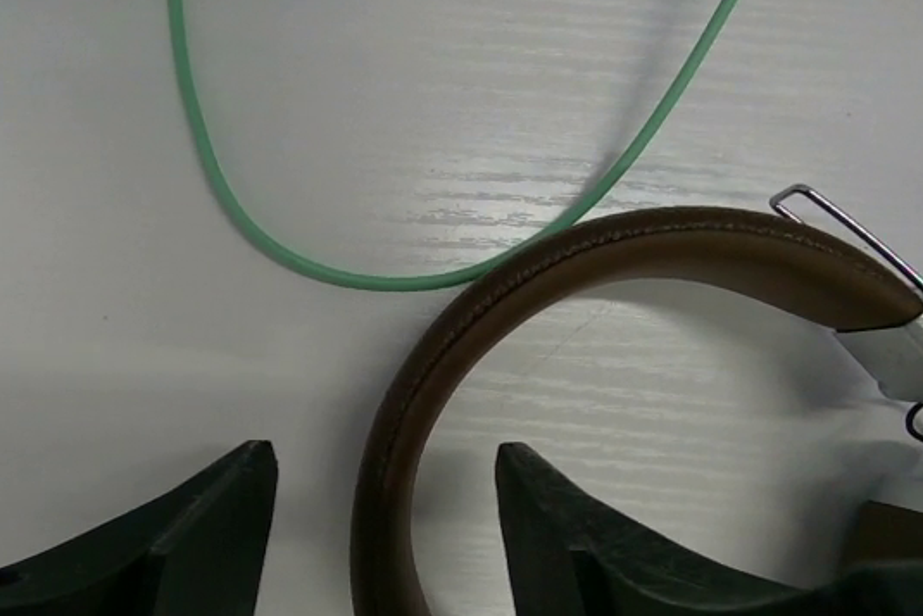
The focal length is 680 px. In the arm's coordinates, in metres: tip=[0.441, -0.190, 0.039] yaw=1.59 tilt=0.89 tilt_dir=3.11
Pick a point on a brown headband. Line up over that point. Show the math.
Brown headband: pixel (780, 263)
Going straight down, the gripper lands at: (382, 454)
Gap right in the image ≈ 0.083 m
Gap up in the image ≈ 0.040 m
Image right, in the arm's axes = (cos(yaw), sin(yaw)) = (cos(1.59), sin(1.59)) = (-0.019, 1.000)
Image up, in the arm's axes = (-sin(yaw), cos(yaw)) = (-1.000, -0.019)
Move = gap right × image right + gap up × image up = 0.083 × (-0.019, 1.000) + 0.040 × (-1.000, -0.019) = (-0.042, 0.082) m
Goal = tip + move = (0.441, -0.190) + (-0.042, 0.082) = (0.399, -0.108) m
Length of the move = √((-0.042)² + 0.082²) = 0.092 m
Lined up before moving (within 0.02 m)? 0.092 ≥ 0.02, so no
